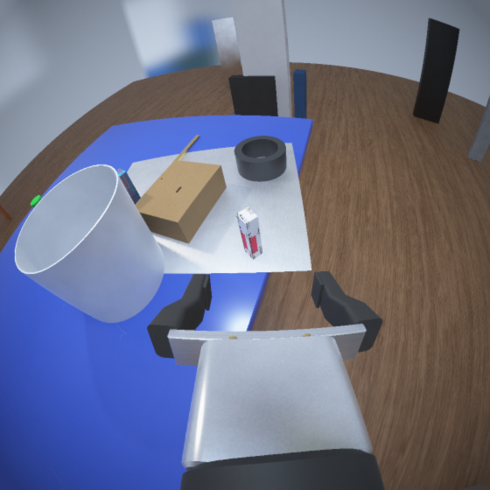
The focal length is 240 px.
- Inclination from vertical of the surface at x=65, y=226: 2°
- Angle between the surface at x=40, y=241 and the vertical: 1°
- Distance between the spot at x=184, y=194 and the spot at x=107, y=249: 0.186 m
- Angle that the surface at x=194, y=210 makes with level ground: 90°
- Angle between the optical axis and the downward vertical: 36°
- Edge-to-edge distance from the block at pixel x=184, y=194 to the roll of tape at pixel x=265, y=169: 0.043 m
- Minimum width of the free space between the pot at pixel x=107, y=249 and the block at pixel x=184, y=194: 0.010 m
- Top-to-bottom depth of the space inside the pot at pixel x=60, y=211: 0.162 m
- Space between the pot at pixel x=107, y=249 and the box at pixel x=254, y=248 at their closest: 0.134 m
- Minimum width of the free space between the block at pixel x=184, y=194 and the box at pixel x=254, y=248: 0.098 m
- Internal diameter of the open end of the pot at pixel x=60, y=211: 0.187 m
